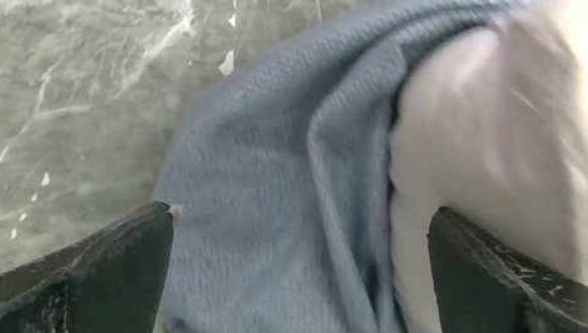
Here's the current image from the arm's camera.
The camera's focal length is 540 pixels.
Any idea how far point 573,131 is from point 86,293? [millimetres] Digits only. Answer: 103
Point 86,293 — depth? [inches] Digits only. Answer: 3.9
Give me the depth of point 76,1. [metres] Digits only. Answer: 0.314
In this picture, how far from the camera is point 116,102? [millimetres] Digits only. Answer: 310
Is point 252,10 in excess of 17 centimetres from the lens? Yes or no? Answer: yes
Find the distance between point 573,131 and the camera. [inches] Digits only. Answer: 4.4
